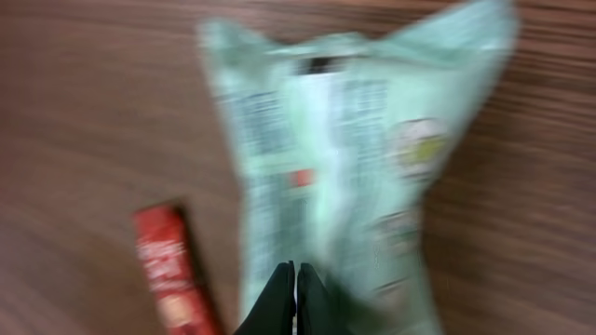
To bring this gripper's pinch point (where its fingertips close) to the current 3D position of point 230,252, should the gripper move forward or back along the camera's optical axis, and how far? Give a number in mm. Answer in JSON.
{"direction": "forward", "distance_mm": 44}

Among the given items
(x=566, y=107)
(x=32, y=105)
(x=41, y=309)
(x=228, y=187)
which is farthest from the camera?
(x=41, y=309)

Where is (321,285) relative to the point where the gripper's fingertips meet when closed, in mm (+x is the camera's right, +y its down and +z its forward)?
(7, -5, -19)

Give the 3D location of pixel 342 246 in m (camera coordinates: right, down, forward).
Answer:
(0.016, 0.028, 0.105)

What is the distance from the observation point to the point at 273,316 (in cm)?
6.1

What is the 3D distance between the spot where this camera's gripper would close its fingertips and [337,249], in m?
0.019

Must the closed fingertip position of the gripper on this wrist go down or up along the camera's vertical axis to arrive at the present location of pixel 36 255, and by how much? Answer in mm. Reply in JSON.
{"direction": "down", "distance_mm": 26}

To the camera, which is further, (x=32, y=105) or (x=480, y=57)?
(x=32, y=105)

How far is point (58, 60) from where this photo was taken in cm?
15.3

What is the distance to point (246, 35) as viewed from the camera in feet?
0.365

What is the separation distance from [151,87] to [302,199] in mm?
85

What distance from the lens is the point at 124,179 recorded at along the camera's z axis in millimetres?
154

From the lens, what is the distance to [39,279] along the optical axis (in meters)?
0.211

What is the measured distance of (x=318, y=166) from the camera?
10.4 cm

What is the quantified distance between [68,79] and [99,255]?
10.1cm

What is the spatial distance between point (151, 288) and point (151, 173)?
0.068 metres

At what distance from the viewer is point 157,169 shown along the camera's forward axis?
0.145m

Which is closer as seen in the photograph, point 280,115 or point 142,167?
point 280,115

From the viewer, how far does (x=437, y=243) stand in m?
0.103

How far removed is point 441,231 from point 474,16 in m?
0.066

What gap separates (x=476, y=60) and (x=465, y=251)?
0.061m

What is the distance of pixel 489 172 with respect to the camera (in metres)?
0.093

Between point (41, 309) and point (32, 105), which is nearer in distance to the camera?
point (32, 105)

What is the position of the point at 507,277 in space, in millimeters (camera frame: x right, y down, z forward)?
(70, 36, 98)

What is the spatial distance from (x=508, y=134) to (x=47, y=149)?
22.3cm

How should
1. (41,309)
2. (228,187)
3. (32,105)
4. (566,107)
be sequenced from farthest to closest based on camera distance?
1. (41,309)
2. (32,105)
3. (228,187)
4. (566,107)

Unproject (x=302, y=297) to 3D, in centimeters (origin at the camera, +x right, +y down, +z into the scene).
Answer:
(0.2, 3.0, 7.0)
